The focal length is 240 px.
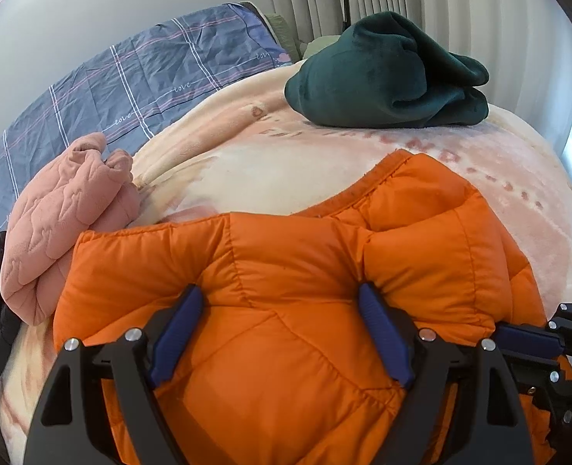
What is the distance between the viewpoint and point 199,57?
0.734m

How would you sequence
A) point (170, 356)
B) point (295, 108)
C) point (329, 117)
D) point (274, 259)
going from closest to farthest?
point (170, 356), point (274, 259), point (329, 117), point (295, 108)

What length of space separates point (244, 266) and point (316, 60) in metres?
0.291

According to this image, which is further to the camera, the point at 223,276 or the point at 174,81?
the point at 174,81

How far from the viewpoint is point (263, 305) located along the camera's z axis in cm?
9.1

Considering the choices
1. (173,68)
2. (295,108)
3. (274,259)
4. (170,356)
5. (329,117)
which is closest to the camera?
(170,356)

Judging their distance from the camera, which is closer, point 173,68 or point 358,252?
point 358,252

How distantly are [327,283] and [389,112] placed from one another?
0.731ft

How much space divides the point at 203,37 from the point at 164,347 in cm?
112.2

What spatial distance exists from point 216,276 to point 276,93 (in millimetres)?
521

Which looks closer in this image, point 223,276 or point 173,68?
point 223,276

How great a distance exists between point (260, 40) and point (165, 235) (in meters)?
1.110

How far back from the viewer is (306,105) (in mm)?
344

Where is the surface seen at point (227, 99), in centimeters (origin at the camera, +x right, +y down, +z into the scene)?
(-12.7, -29.6, 46.8)

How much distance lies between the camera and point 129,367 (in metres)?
0.052

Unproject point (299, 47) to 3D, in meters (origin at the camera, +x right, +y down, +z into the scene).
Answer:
(0.082, -1.002, 1.029)

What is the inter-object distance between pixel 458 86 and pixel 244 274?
1.060 ft

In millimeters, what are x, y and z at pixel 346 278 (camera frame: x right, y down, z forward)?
(25, 19, 98)

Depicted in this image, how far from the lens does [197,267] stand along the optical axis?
0.316 ft

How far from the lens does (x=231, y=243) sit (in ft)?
0.312

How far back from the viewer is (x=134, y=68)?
24.79 inches

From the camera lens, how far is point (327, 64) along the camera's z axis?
237 mm

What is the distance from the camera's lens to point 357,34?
173 mm
